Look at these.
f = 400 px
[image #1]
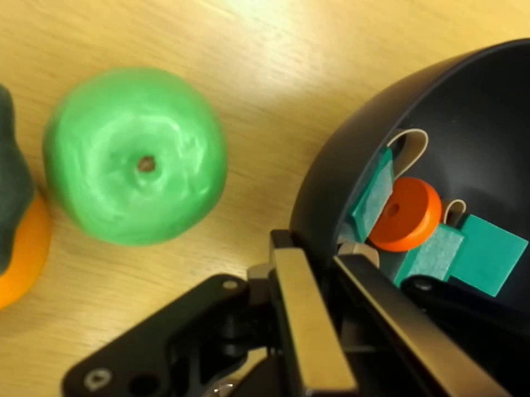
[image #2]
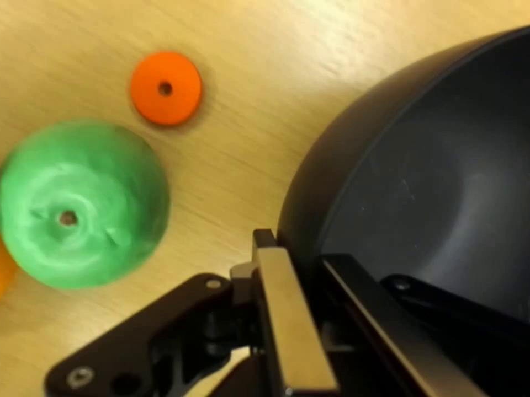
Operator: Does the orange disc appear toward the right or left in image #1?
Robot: Right
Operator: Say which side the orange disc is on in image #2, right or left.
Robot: Left
